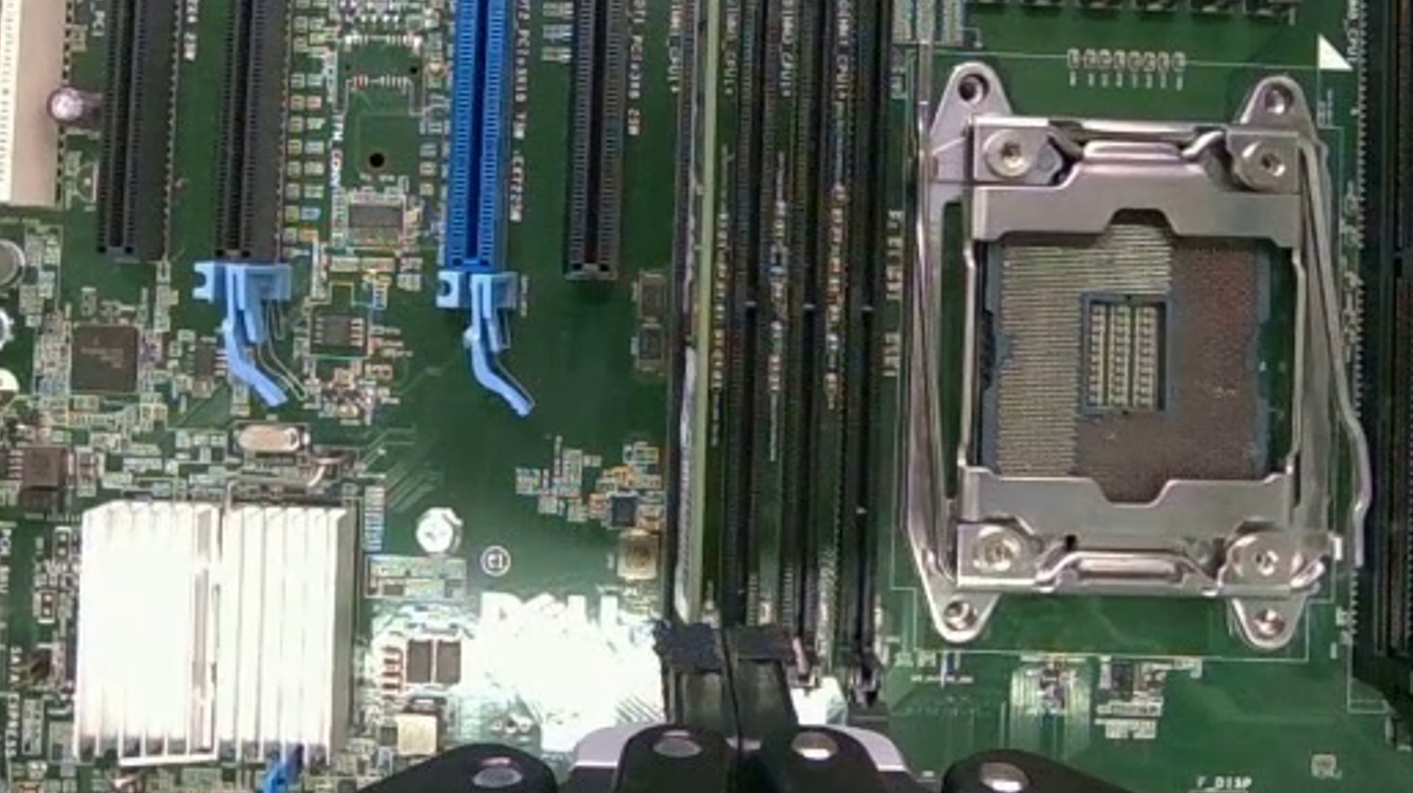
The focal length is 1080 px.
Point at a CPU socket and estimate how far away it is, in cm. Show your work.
Location: (1131, 415)
Edge pixels: (1132, 593), (1145, 124)
Span in the image = √((1145 − 1132)² + (593 − 124)²) = 469 px
Real span ≈ 8.3 cm
Distance from the camera = focal length × real span ÷ span in the image = 1080 × 8.3 ÷ 469 = 19.1 cm
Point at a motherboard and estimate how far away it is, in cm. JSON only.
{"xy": [583, 119], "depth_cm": 19.1}
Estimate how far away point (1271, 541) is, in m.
0.190
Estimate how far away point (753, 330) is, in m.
0.193
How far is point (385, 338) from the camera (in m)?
0.194
